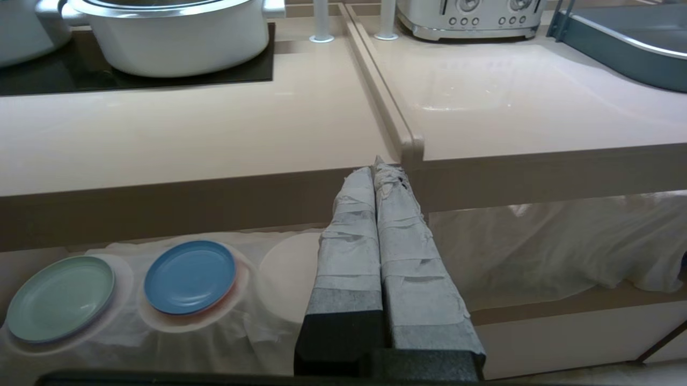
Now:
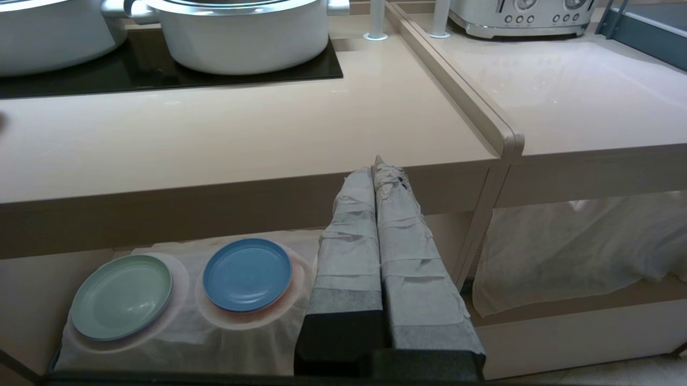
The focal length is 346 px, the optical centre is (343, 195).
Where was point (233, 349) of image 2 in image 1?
[169, 352]
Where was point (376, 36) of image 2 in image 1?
[321, 38]
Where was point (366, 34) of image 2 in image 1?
[312, 36]
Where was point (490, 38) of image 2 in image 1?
[437, 41]
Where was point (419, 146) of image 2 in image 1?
[323, 149]
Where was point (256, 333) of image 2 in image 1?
[193, 336]
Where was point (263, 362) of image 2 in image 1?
[201, 365]
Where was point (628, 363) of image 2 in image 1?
[592, 370]
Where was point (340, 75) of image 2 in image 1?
[270, 78]
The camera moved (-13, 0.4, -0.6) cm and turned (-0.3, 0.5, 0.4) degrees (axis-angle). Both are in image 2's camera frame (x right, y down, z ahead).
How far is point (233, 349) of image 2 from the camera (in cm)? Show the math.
Same point in image 1: (169, 352)
Lens distortion: small
Without the rotation = (169, 352) rotated by (0.3, -0.5, -0.4) degrees = (167, 352)
Shift in x = 167 - 233 = -66 px
Pixels from centre = 167 - 343 = -176 px
Depth = (focal length * move right - pixels from centre * move ahead) / shift = (346 * (-13) - (-176) * (-0.6)) / (-66) = (-4498 - 105.6) / (-66) = -4603.6 / (-66) = 69.8 cm
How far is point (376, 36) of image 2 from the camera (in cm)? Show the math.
Same point in image 1: (321, 38)
Lens distortion: small
Without the rotation = (321, 38) rotated by (0.3, -0.5, -0.4) degrees = (317, 36)
Shift in x = 317 - 376 = -59 px
Pixels from centre = 317 - 343 = -26 px
Depth = (focal length * move right - pixels from centre * move ahead) / shift = (346 * (-13) - (-26) * (-0.6)) / (-59) = (-4498 - 15.6) / (-59) = -4513.6 / (-59) = 76.5 cm
